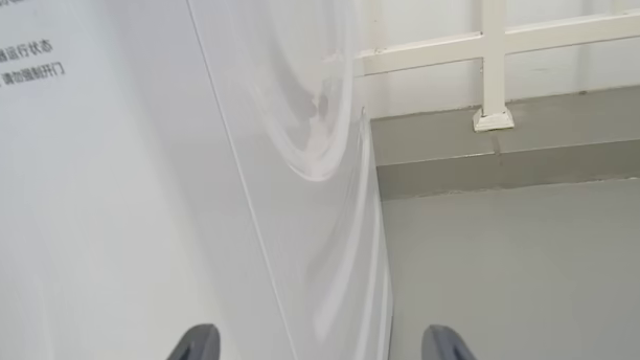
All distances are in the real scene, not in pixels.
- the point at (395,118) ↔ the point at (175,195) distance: 33.1 inches
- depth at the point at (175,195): 6.2 inches
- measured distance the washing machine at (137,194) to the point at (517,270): 24.8 inches
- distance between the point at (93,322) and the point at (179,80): 3.8 inches
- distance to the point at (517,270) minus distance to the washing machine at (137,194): 20.8 inches
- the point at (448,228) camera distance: 31.6 inches
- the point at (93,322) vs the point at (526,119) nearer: The point at (93,322)
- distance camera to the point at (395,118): 38.2 inches
